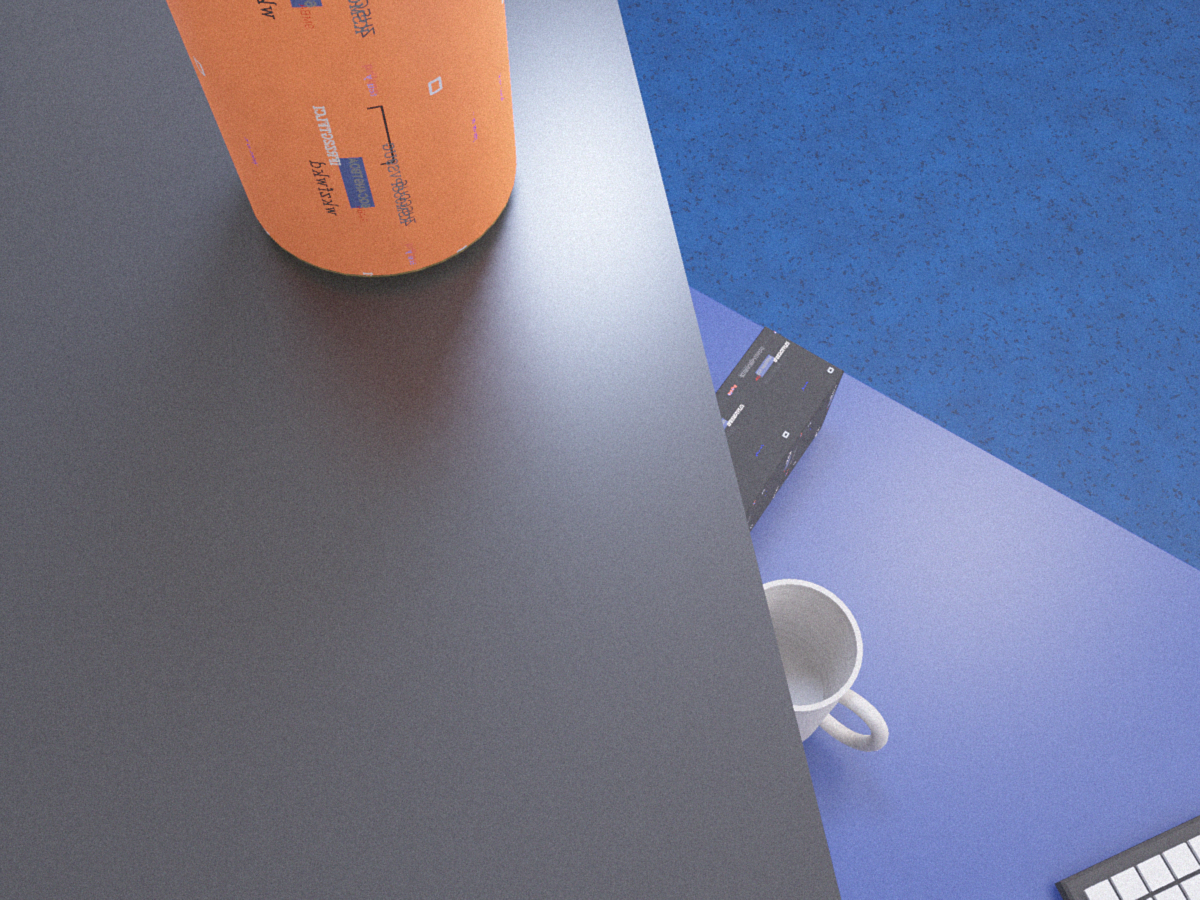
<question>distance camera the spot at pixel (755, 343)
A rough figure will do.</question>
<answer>Approximately 31 inches</answer>
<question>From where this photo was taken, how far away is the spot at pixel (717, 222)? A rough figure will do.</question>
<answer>Approximately 70 inches</answer>
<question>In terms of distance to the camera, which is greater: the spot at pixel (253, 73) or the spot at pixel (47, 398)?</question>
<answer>The spot at pixel (47, 398)</answer>
